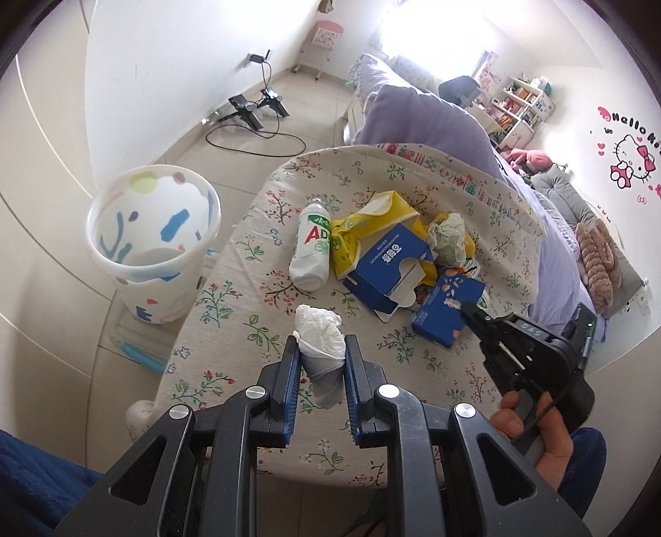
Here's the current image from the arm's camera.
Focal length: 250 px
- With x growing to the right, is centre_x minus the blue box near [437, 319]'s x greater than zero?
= no
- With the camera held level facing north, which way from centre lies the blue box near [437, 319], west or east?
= east
